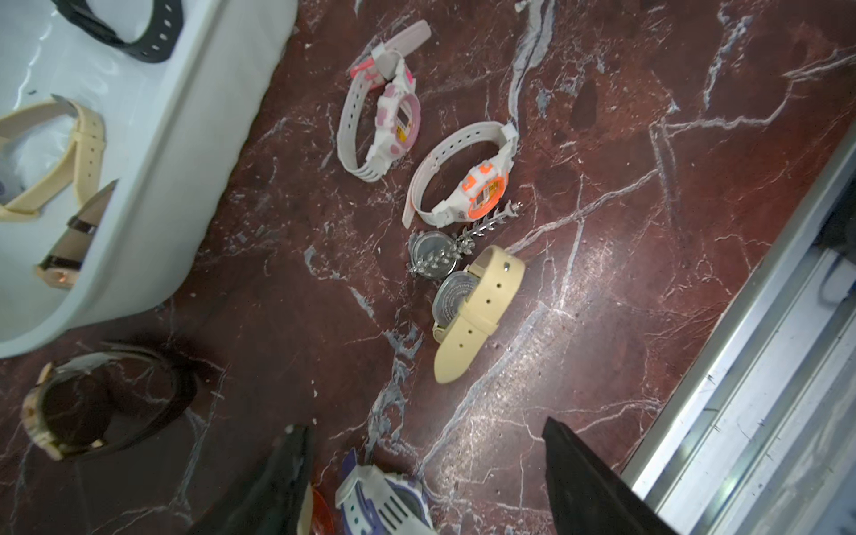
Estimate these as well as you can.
Looking down the gripper's axis, how far ahead of the tips is the beige watch near (x=497, y=270)? Reply in plain English.
Answer:
Estimated 0.043 metres.
Left of the end effector or right of it, where's the tan-strap watch near (x=78, y=166)? Reply in plain English.
Answer:
left
The orange-white watch near (x=479, y=190), the pink-white watch near (x=384, y=67): which is nearer to the fingertips? Reply in plain English.
Answer:
The orange-white watch is the closer one.
How far is the tan-strap watch near (x=78, y=166) in front of your fingers, counting only the gripper's forward direction? Reply in plain English.
Answer:
About 0.115 metres, forward only.
The beige watch near (x=497, y=270) is the target. How far do I shift sideways and vertically to align? Reply in plain English.
Answer:
Slide 0.028 metres to the right and 0.033 metres up.
